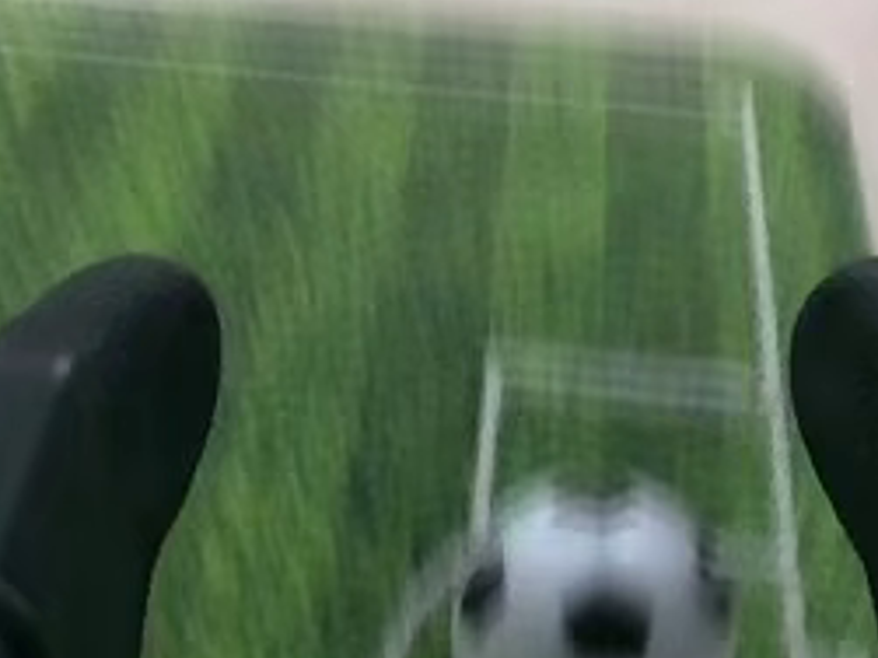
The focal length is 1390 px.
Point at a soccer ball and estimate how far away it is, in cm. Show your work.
Location: (596, 600)
Edge pixels: (452, 633), (732, 633)
Size in pixels = 732 − 452 = 280 px
True size ≈ 2.4 cm
Depth = focal length × true size ÷ size in pixels = 1390 × 2.4 ÷ 280 = 11.9 cm
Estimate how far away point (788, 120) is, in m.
0.19
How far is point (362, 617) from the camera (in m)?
0.13
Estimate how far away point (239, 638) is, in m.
0.13
